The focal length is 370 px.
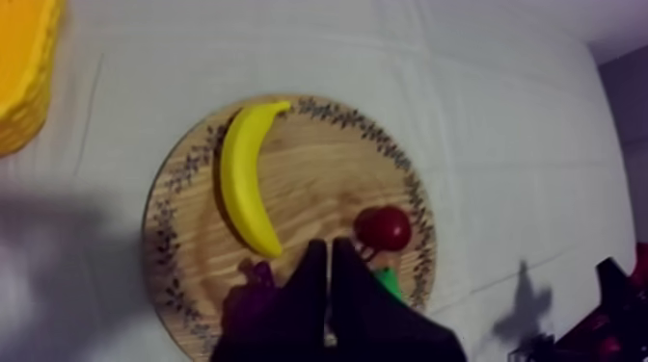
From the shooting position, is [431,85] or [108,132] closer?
[108,132]

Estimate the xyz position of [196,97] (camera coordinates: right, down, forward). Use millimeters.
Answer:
(-132, -89, 364)

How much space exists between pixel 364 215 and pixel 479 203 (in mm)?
197

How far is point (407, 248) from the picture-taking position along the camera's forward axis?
0.426 metres

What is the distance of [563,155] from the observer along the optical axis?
0.652 metres

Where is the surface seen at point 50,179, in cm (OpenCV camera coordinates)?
(-25.9, -0.4, 28.4)

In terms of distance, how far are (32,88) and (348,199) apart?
12.96 inches

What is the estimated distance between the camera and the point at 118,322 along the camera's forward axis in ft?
0.942

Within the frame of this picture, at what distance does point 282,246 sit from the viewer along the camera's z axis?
1.212 ft

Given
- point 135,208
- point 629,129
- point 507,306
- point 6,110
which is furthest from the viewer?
point 629,129

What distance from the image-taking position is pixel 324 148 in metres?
0.407

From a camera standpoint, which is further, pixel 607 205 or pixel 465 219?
pixel 607 205

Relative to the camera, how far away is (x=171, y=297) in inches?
12.07

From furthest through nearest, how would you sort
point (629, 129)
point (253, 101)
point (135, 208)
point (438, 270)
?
point (629, 129)
point (438, 270)
point (253, 101)
point (135, 208)

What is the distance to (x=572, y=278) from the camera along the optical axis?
0.583m

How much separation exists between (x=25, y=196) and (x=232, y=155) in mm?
212

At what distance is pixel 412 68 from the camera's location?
0.504 metres

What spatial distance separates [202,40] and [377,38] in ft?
0.787

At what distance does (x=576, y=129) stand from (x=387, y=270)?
0.633m

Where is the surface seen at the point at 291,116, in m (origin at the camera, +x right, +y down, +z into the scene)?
(-0.034, -0.071, 0.391)

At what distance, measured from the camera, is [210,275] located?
0.333m

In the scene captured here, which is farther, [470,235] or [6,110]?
[470,235]

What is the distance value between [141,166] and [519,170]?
0.556 m
